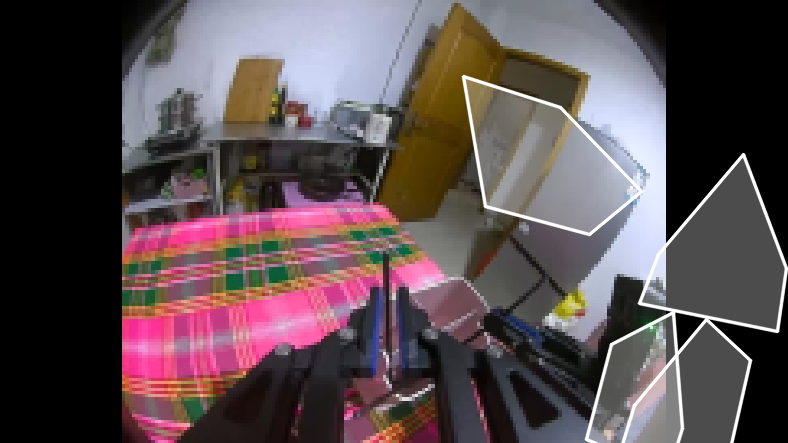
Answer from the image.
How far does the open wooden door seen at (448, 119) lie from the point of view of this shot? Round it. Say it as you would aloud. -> one hundred forty-one centimetres
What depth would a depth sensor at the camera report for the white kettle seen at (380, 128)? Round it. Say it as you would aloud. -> one hundred ten centimetres
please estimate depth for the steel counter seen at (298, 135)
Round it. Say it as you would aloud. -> ninety-three centimetres
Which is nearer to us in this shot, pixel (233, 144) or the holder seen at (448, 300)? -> the holder seen at (448, 300)
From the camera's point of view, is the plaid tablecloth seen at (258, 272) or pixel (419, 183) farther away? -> pixel (419, 183)
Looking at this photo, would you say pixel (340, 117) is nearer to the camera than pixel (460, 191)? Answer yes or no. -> yes
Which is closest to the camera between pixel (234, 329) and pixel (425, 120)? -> pixel (234, 329)
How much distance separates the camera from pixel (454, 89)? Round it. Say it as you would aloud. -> one hundred twenty-two centimetres
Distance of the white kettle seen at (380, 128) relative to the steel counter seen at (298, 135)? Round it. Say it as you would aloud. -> forty-seven centimetres
